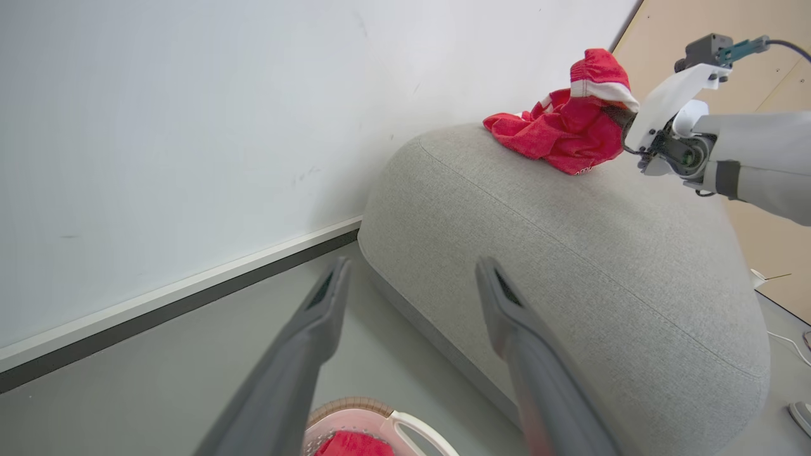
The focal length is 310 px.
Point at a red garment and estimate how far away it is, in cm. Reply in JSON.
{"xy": [557, 133], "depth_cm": 39.9}
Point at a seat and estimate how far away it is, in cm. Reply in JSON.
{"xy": [570, 266], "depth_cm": 35.2}
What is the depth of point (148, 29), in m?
0.265
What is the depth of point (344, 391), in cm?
47.4
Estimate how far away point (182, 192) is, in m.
0.378
